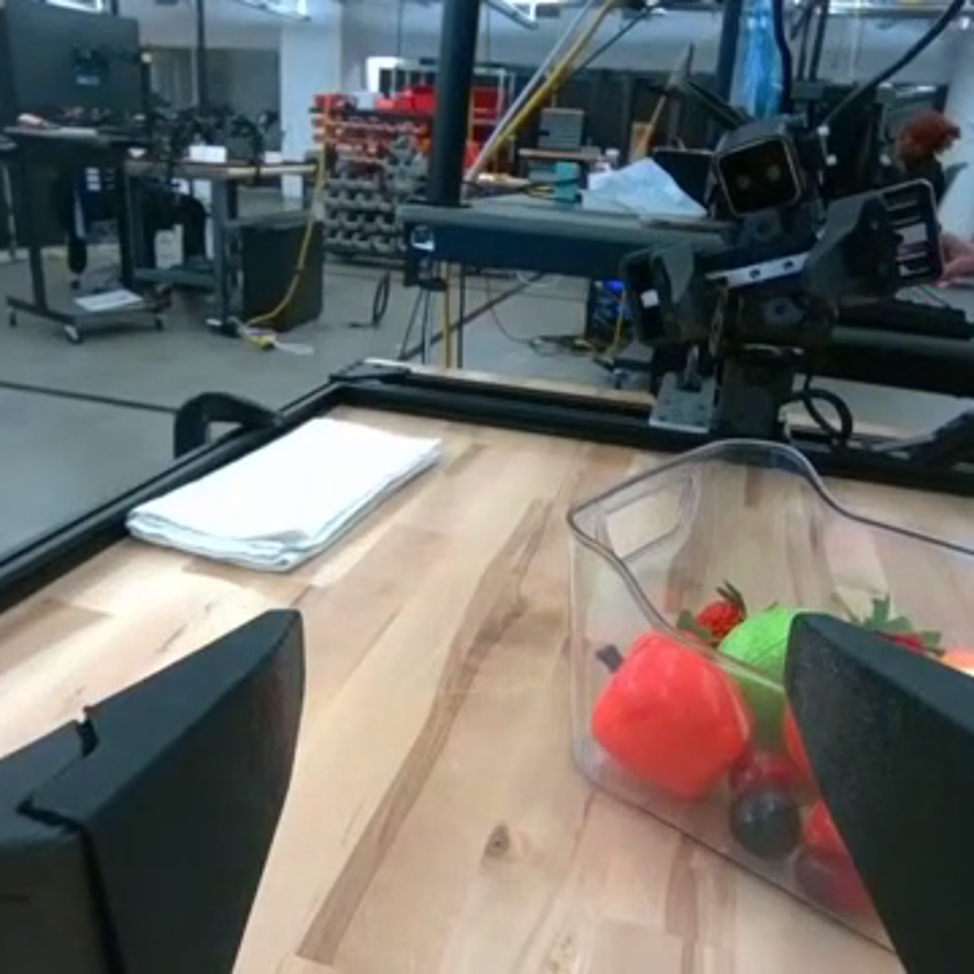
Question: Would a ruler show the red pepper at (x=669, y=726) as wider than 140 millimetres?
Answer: no

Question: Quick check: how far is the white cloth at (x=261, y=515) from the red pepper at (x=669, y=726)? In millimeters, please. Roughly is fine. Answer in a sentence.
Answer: Measured in 3D, the distance from the white cloth at (x=261, y=515) to the red pepper at (x=669, y=726) is 337 millimetres.

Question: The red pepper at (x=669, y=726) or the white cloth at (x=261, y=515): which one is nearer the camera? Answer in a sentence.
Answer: Depth-wise, of the red pepper at (x=669, y=726) and the white cloth at (x=261, y=515), the nearer is the red pepper.

